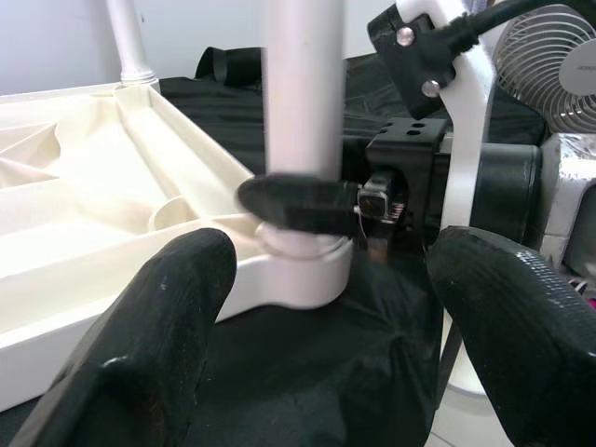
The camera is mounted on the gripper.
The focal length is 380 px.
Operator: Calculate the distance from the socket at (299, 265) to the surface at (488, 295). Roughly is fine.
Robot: 12 cm
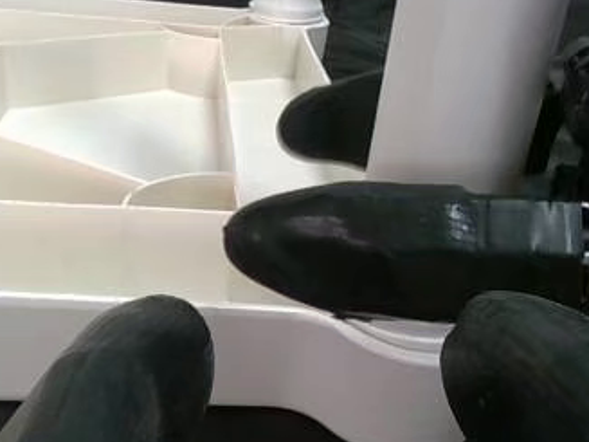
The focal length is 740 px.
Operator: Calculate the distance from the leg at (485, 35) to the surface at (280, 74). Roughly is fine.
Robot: 27 cm
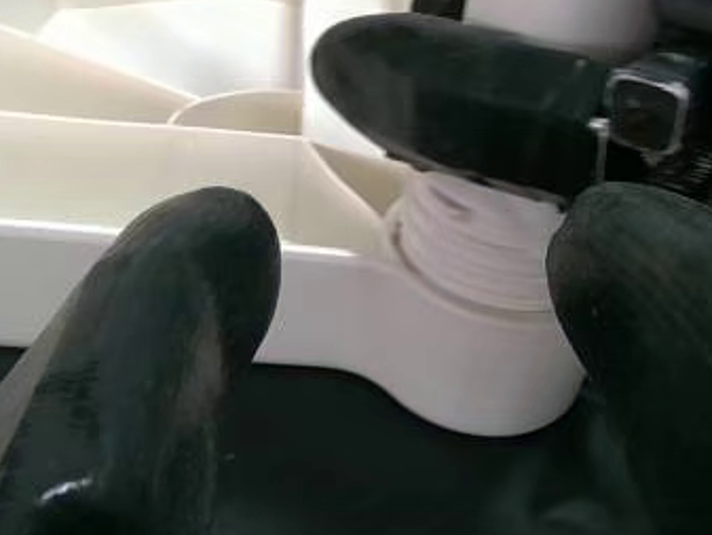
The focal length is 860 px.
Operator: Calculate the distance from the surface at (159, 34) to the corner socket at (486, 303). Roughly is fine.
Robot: 20 cm
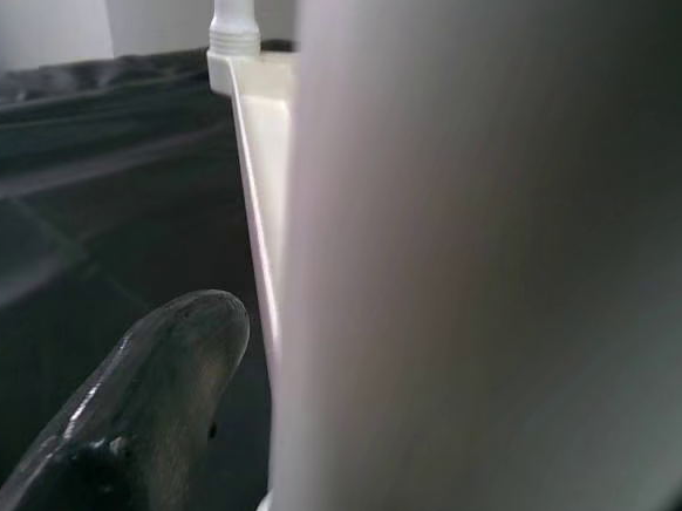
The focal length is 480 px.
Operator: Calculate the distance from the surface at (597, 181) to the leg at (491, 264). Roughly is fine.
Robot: 2 cm
